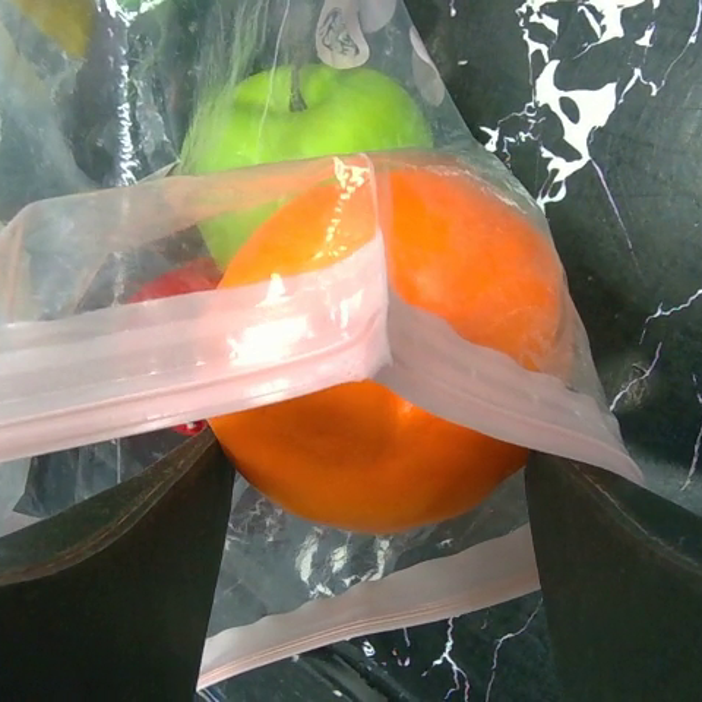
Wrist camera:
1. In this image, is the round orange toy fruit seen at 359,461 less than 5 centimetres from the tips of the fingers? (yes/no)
Yes
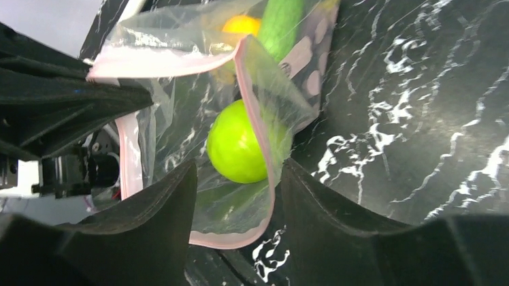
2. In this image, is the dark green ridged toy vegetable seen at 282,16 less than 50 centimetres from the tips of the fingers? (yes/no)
Yes
